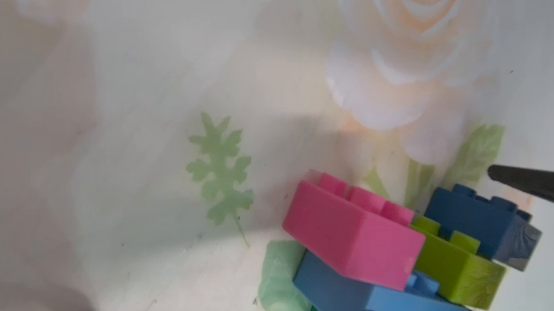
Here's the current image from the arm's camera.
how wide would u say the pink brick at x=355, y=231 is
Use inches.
approximately 1.1 in
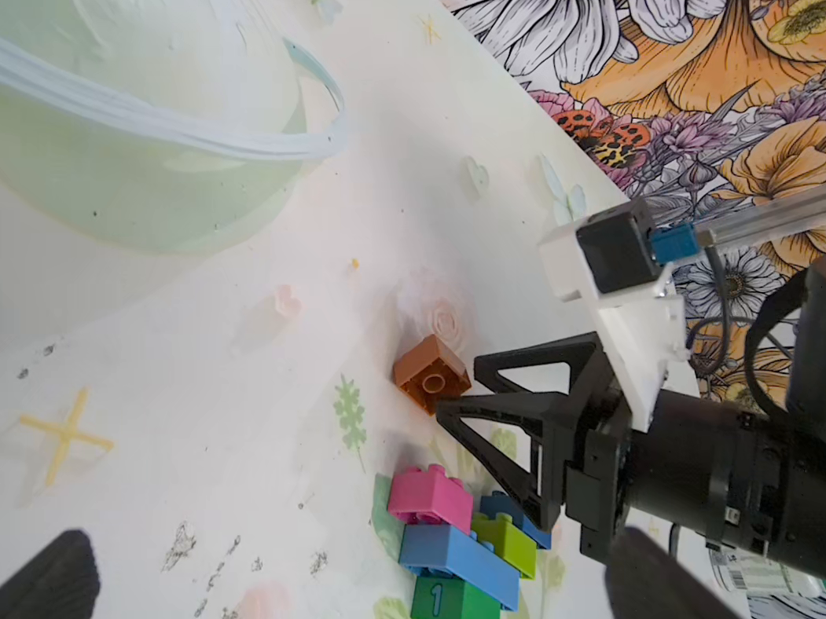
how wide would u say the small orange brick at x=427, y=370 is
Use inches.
approximately 1.5 in
